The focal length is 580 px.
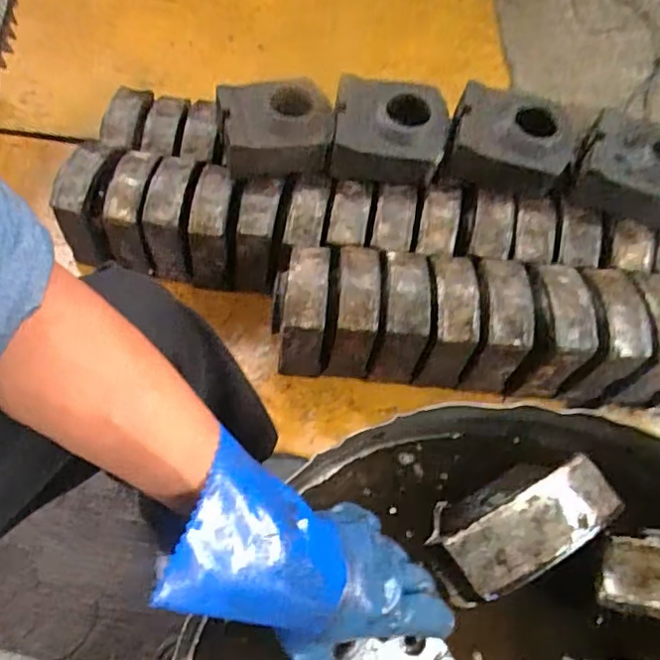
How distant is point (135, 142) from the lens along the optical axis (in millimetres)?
1107

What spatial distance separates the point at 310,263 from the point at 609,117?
1.774 ft

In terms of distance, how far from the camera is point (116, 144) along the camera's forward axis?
3.609ft

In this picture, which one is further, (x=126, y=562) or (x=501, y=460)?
(x=126, y=562)

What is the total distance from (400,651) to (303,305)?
545 millimetres

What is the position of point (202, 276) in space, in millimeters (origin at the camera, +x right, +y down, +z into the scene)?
(-243, -98, 1085)

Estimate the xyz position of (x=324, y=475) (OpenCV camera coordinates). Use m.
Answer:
(-0.008, 0.149, 0.581)

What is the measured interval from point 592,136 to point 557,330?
1.122 ft

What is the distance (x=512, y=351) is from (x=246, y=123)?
56.5cm

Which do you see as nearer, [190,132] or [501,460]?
[501,460]

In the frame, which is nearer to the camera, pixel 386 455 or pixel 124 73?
pixel 386 455

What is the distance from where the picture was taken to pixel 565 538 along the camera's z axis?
497 millimetres

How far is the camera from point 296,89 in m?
0.986

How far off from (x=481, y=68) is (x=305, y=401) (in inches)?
41.16

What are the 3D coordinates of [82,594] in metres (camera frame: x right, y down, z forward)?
(-0.360, 0.385, 0.774)

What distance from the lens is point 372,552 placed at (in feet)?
1.361

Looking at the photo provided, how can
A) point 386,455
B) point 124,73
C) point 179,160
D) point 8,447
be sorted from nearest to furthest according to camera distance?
point 8,447, point 386,455, point 179,160, point 124,73

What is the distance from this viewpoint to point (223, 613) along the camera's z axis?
0.327 metres

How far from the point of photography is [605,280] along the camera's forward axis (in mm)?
1001

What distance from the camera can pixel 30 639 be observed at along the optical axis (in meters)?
0.728

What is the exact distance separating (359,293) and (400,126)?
0.304 m

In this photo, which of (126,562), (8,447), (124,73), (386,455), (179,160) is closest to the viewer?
(8,447)

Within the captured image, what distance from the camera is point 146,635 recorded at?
2.456 feet
